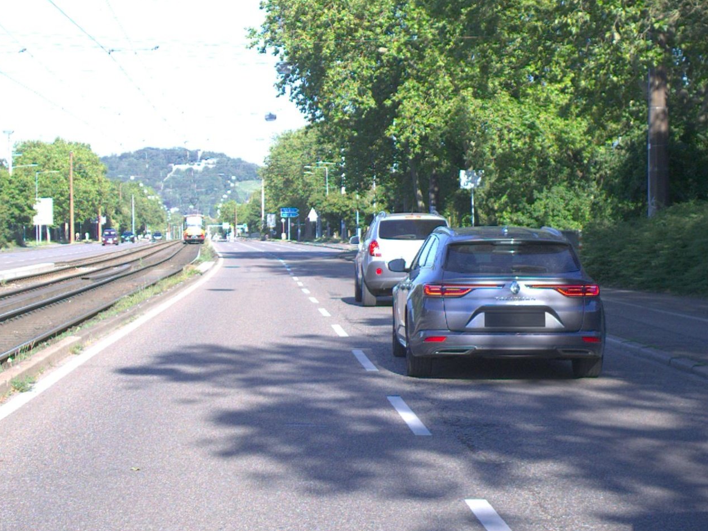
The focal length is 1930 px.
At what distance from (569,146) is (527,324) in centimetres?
6075

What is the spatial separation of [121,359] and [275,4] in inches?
2332

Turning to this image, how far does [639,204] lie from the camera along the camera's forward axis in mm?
45011

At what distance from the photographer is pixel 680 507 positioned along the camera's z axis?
10322 mm

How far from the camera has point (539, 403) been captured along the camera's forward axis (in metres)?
16.1

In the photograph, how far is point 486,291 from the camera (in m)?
16.9

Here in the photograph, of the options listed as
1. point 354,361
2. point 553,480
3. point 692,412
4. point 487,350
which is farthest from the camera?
point 354,361

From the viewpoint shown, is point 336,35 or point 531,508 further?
point 336,35

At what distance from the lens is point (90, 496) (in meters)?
10.5

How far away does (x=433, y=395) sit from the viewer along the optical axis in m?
16.9

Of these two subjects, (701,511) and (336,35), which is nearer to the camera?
(701,511)

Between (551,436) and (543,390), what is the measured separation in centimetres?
372

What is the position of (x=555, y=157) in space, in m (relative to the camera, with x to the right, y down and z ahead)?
(8.02, -4.26, 77.23)

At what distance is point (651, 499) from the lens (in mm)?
10608

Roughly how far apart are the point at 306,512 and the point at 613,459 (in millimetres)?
3096

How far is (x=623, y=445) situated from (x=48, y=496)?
4.33 meters

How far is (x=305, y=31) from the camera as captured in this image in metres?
76.8

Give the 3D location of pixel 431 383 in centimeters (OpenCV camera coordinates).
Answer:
(71, 108, 1782)

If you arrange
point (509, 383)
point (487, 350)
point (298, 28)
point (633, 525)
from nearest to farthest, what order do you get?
1. point (633, 525)
2. point (487, 350)
3. point (509, 383)
4. point (298, 28)

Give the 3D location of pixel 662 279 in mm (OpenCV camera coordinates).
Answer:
(6246, 275, 39368)

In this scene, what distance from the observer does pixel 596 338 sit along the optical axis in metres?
16.9

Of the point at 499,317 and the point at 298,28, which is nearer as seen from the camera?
the point at 499,317

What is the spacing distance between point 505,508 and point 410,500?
545mm
